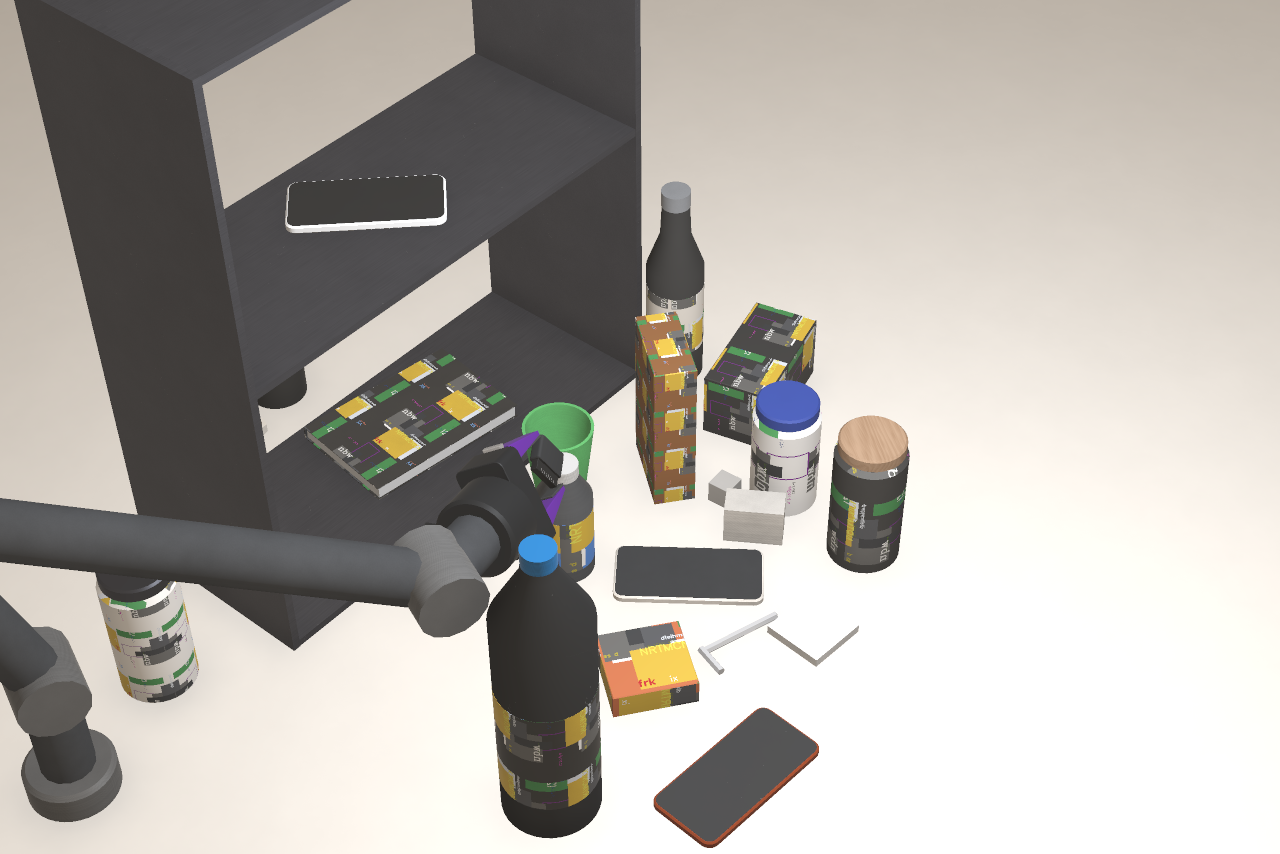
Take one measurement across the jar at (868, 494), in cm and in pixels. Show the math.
Real size ≈ 6.8 cm
Endpoints: (831, 490), (904, 498)
Size in the image = √((904 - 831)² + (498 - 490)²) = 73 px
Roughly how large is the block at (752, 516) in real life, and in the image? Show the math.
Real size ≈ 5.8 cm
Endpoints: (724, 514), (784, 519)
Size in the image = √((784 - 724)² + (519 - 514)²) = 60 px
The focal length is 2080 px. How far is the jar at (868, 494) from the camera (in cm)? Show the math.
Distance from the camera = focal length × real size / size in the image = 2080 × 6.8 / 73 = 193.8 cm
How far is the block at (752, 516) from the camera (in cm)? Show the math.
Distance from the camera = focal length × real size / size in the image = 2080 × 5.8 / 60 = 201.1 cm
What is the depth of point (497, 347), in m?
2.230
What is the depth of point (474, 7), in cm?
205.2
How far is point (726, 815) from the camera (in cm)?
177.8
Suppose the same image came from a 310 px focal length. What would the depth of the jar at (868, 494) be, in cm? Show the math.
Distance from the camera = focal length × real size / size in the image = 310 × 6.8 / 73 = 28.9 cm
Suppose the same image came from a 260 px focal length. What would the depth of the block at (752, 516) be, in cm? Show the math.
Distance from the camera = focal length × real size / size in the image = 260 × 5.8 / 60 = 25.1 cm
